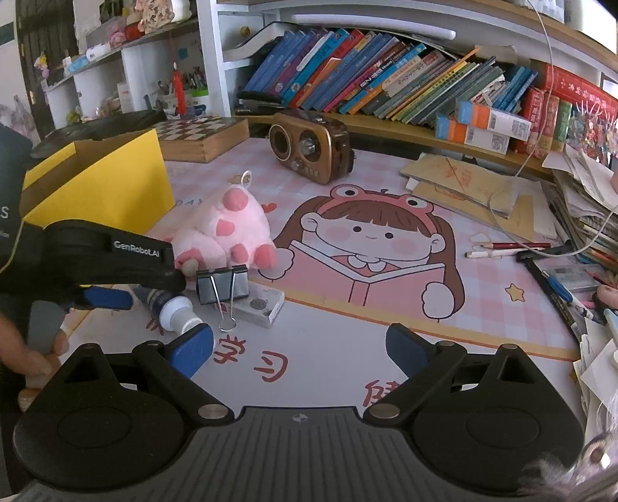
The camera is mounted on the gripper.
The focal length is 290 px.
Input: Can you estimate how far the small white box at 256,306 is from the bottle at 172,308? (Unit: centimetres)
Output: 6.7 cm.
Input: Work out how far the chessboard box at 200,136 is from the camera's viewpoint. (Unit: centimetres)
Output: 47.1 cm.
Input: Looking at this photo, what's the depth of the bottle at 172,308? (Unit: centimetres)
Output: 20.4 cm.
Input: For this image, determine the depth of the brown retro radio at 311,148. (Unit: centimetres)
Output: 36.8 cm.
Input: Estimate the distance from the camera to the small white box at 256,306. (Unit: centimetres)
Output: 22.4 cm.
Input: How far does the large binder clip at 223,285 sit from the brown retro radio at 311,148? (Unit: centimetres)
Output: 23.1 cm.
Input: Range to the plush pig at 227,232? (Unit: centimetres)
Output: 23.2 cm.
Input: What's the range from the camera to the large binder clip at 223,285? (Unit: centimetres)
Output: 21.7 cm.
